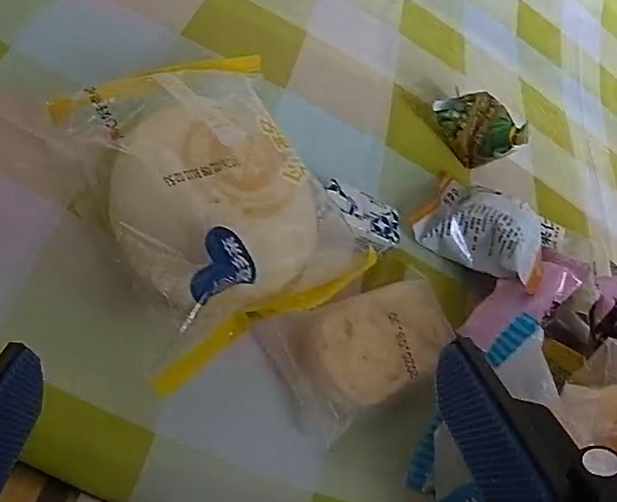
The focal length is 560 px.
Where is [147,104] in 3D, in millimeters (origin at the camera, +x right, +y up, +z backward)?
(-49, 45, -162)

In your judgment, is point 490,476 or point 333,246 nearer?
point 490,476

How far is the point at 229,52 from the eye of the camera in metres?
0.249

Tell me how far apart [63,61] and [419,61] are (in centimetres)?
22.0

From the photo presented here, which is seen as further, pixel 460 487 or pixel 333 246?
pixel 333 246

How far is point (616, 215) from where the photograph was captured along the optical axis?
1.249 ft

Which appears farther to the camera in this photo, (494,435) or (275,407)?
(275,407)

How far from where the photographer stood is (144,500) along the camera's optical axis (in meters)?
0.150

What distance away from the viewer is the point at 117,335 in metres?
0.166

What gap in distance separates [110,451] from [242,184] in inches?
3.53

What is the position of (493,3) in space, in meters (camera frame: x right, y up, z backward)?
(0.166, 0.209, -0.431)

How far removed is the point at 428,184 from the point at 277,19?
119 millimetres

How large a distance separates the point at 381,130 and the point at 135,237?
16.2cm

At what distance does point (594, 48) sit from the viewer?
48.3cm

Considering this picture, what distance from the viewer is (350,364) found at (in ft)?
0.609

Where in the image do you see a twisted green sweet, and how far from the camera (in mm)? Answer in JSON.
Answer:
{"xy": [479, 129], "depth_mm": 284}

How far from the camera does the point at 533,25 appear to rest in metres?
0.447

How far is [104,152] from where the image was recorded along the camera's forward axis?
157 millimetres
